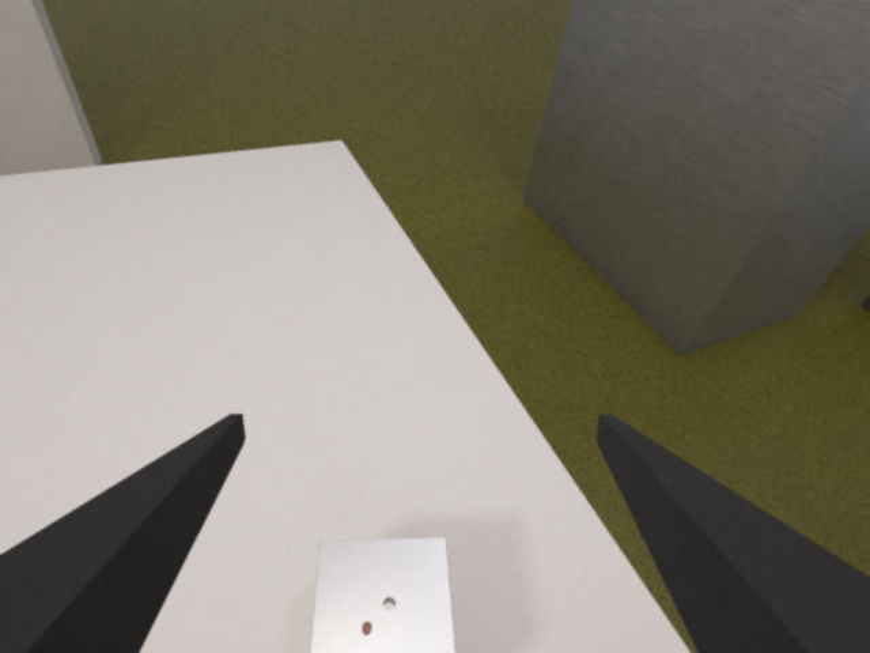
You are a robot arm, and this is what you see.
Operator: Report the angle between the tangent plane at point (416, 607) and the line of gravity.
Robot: 90°
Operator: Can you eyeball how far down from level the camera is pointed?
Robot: 45°
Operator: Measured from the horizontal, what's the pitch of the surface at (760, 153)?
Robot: 90°
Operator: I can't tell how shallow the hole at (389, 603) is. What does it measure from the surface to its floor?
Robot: 10 millimetres
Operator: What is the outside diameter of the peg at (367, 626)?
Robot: 5 millimetres
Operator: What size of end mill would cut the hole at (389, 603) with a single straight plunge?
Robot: 7 millimetres
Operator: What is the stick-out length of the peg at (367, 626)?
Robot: 6 millimetres
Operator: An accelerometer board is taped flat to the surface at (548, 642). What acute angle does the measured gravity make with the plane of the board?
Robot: 90°
